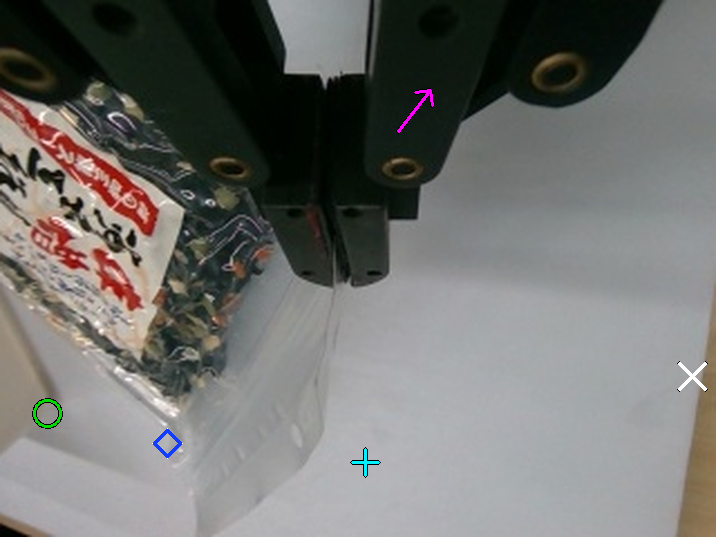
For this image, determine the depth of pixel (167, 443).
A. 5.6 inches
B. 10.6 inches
B.
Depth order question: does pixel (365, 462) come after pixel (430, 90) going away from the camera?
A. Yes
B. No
A.
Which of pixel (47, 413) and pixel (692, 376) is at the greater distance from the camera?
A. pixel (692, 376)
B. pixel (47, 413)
B.
